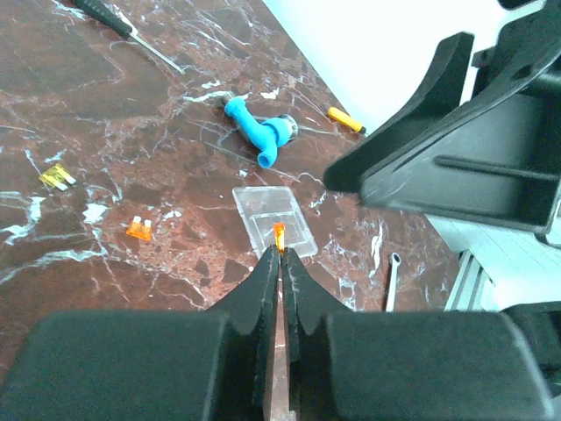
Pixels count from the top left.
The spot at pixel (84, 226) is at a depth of 260 mm.
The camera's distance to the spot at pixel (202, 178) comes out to 357 mm.
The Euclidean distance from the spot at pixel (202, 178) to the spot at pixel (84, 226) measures 128 mm.
